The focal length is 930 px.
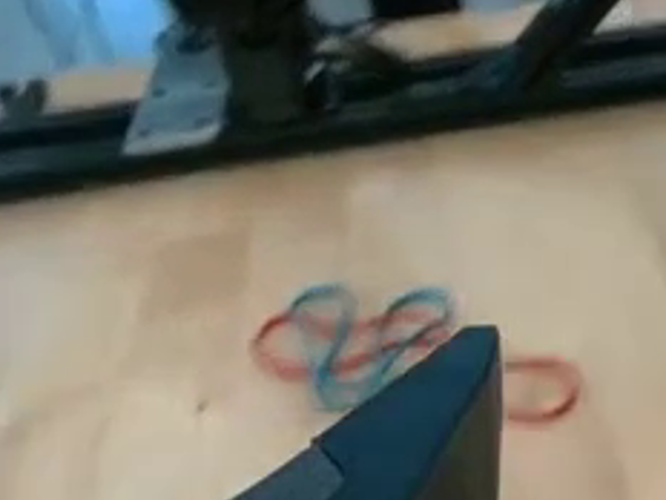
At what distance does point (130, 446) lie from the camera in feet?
1.247

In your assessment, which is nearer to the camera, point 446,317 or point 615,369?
point 615,369

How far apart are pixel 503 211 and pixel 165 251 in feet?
0.553

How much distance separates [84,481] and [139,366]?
0.061 metres

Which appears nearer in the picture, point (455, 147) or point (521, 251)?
point (521, 251)

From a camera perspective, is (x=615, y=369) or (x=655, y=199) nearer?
(x=615, y=369)

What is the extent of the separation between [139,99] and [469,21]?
22.4cm

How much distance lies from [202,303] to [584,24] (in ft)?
0.829

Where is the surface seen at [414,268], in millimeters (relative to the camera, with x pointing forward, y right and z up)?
(436, 39, -9)

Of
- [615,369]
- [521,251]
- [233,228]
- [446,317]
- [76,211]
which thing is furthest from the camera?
[76,211]

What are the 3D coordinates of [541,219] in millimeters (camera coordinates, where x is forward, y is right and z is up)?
(445, 101, 15)

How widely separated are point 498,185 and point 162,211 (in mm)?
178

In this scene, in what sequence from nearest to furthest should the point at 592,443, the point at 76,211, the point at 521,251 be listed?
the point at 592,443
the point at 521,251
the point at 76,211

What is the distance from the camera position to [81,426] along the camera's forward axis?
396 millimetres

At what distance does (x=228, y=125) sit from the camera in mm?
547

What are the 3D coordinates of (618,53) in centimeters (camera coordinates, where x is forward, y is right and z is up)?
(55.2, 17.6, 12.2)

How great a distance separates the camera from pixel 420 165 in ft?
1.670

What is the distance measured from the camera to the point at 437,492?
0.072 m

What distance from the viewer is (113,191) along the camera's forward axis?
1.809 feet

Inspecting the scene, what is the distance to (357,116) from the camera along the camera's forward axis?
0.535 meters

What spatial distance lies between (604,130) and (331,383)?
0.744ft

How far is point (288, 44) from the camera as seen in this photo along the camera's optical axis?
51.9cm

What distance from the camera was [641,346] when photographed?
358 millimetres
